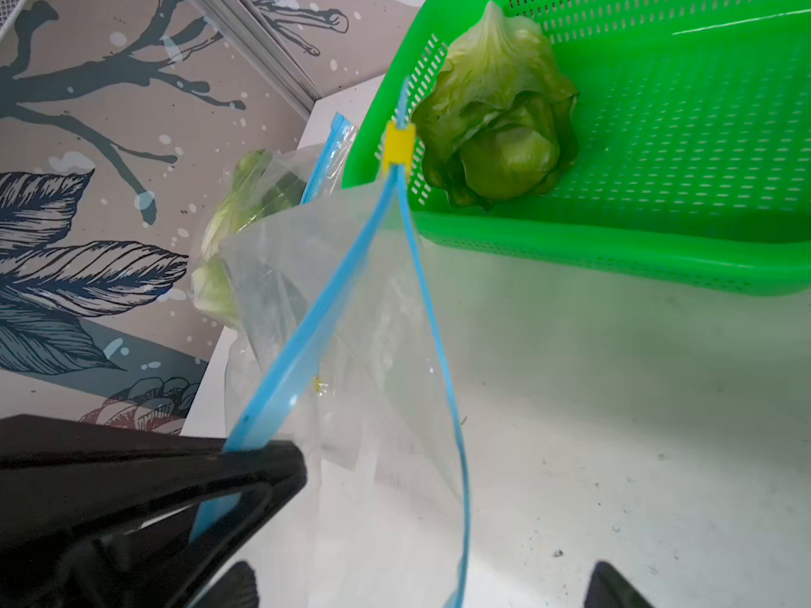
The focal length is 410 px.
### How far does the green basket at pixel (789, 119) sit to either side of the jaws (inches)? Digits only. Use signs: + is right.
9.4

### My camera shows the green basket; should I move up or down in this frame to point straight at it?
up

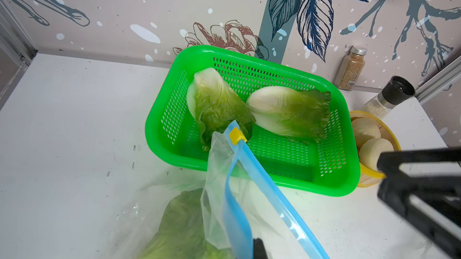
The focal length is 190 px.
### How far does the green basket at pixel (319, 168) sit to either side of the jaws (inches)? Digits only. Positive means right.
6.4

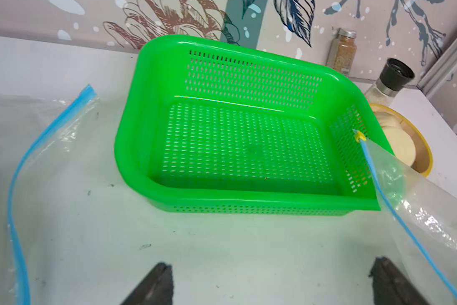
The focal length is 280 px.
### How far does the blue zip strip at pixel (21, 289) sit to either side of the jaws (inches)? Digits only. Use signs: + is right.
-8.5

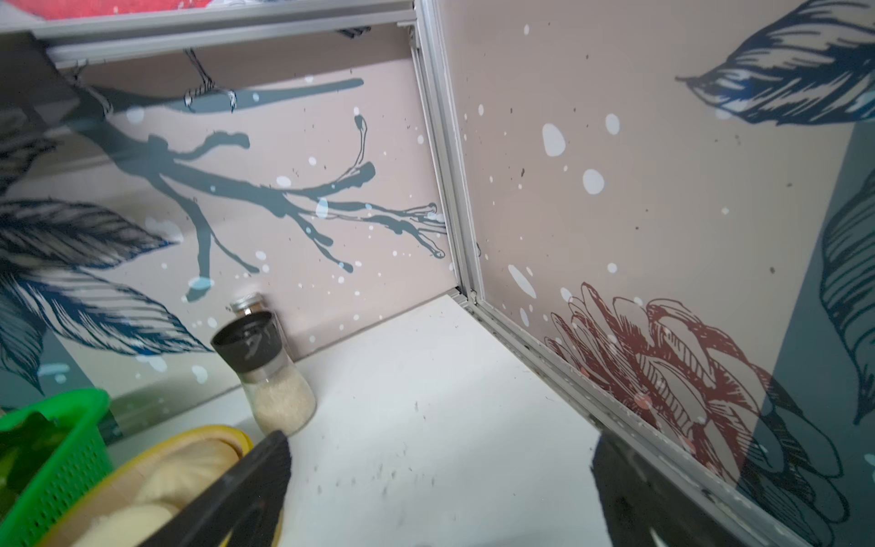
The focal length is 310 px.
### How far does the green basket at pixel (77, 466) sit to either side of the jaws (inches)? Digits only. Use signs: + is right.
-13.0

